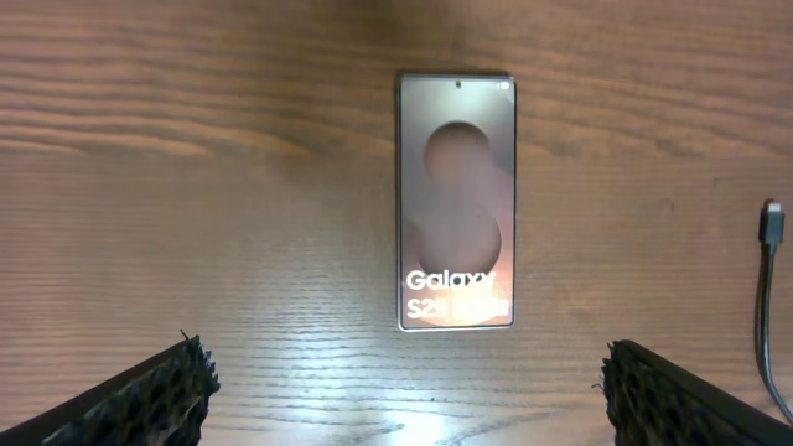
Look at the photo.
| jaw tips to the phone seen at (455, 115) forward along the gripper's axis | 7.5 inches |
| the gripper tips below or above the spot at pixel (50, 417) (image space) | Above |
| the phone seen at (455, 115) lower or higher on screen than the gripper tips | Higher |
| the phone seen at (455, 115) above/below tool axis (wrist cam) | Up 0.8 inches |
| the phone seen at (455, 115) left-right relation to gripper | Right |
